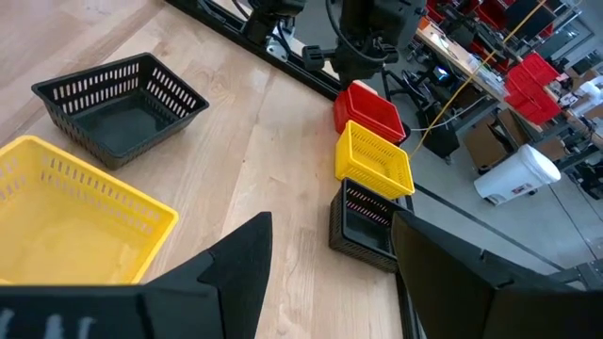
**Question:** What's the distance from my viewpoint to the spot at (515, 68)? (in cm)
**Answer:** approximately 254 centimeters

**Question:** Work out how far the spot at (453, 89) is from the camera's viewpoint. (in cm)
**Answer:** approximately 362 centimeters

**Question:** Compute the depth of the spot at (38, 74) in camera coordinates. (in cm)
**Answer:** approximately 36 centimeters

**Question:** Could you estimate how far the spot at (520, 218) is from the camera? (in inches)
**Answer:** approximately 128 inches

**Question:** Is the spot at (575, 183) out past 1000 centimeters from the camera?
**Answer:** no

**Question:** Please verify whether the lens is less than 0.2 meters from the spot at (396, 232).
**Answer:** yes

